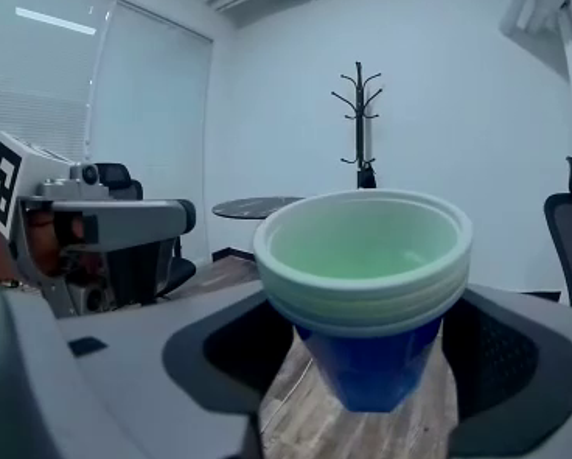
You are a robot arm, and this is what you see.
cups visible: yep
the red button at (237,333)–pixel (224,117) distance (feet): can't see any red button
